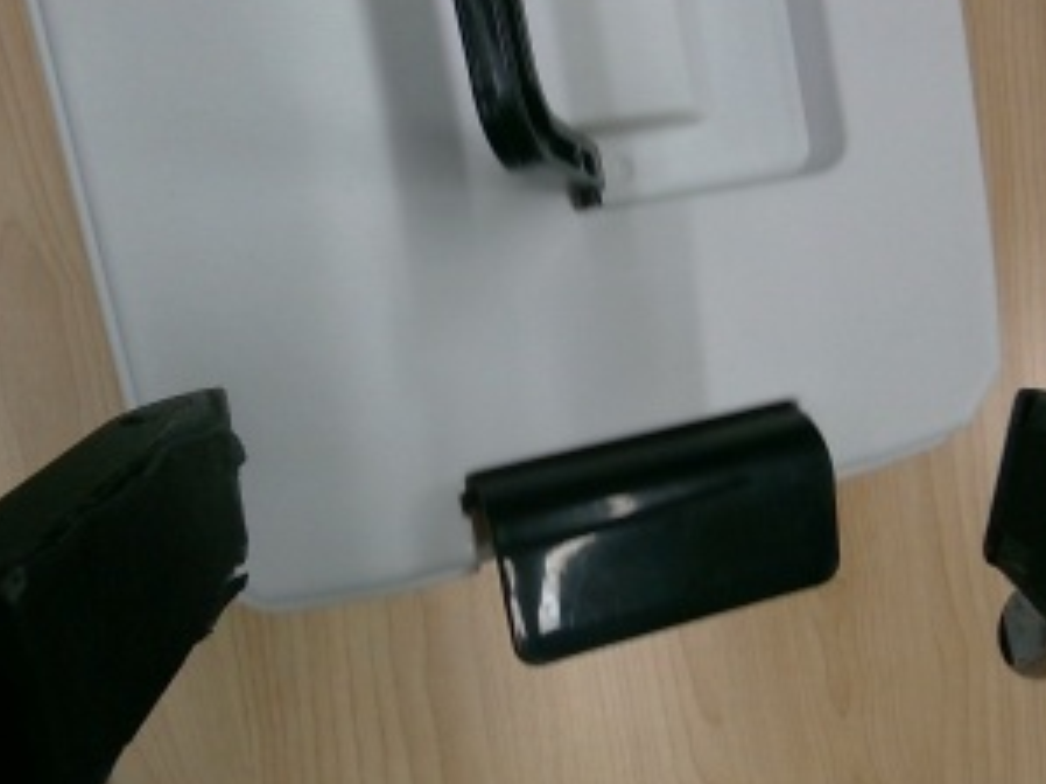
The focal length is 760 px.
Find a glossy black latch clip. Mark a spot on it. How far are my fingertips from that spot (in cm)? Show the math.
Where the fingertips would meet: at (611, 414), depth: about 11.2 cm
Glossy black latch clip: at (655, 526), depth: about 13.9 cm
Ahead = object depth - fingertip depth = 13.9 - 11.2 = 2.7 cm
Right of the fingertips: about 1.0 cm
Down from the fingertips: about 2.2 cm
Total distance = sqrt(ahead^2 + right^2 + down^2) = sqrt(2.7^2 + 1.0^2 + 2.2^2) = 3.6 cm
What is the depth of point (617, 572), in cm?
13.8
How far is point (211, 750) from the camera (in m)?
0.27
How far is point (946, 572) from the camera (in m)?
0.33
